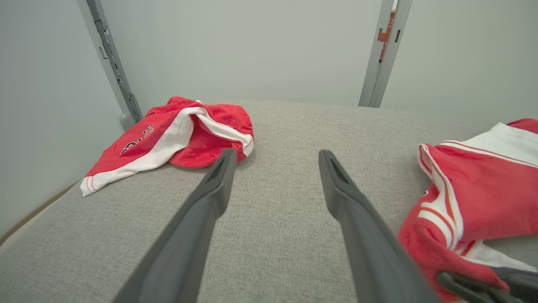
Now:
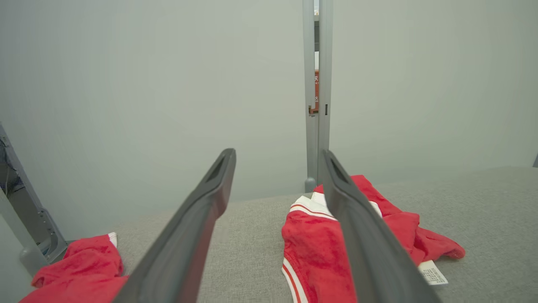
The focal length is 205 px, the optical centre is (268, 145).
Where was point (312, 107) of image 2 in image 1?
[383, 31]
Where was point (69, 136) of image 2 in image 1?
[156, 30]
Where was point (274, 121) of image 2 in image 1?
[340, 40]
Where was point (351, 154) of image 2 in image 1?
[410, 91]
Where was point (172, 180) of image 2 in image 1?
[234, 86]
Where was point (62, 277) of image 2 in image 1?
[169, 112]
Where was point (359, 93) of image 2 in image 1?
[440, 22]
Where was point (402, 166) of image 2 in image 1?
[461, 114]
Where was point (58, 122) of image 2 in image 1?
[148, 16]
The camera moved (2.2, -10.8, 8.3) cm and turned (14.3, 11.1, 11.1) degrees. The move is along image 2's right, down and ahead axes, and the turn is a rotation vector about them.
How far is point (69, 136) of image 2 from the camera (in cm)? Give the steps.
Same point in image 1: (156, 30)
Lens distortion: too large to triangulate
Depth by eye ≈ 61.6 cm
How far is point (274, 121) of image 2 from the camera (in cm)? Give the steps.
Same point in image 1: (340, 40)
Lens distortion: small
With the camera's turn undone = (340, 40) rotated by (-14.3, -11.1, -11.1) degrees = (279, 94)
Shift in y = 94 - 121 = -27 px
Pixels from centre = 94 - 145 = -51 px
Depth = (focal length · move down - pixels from centre · move ahead) / shift = (205 · (-10.8) - (-51) · 8.3) / (-27) = (-2214 - (-423.3)) / (-27) = -1790.7 / (-27) = 66.3 cm
